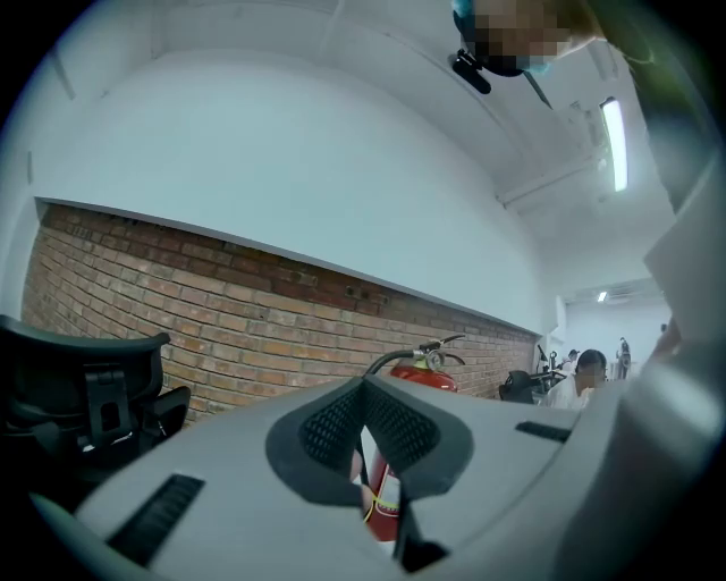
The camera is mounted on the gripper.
- Work out how far the extinguisher at column 418, row 372 is from the camera's viewpoint. (in meters)
- 0.273 m
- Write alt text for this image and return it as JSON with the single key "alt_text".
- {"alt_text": "Wide-angle gripper camera view of a red fire extinguisher near a brick wall, with a black office chair on the left"}
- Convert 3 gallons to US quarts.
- 3 US gallons is 12 US quarts.
- is the spot at pixel column 285, row 203 behind the spot at pixel column 331, row 169 depth-wise
Yes or no?
- no
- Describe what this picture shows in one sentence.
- A fisheye view from a gripper shows its grey body and black jaws in front of a red fire extinguisher, with a brick and white wall, a black office chair and people in the background.
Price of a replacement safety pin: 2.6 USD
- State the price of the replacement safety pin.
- 2.6 USD
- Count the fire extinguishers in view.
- One fire extinguisher
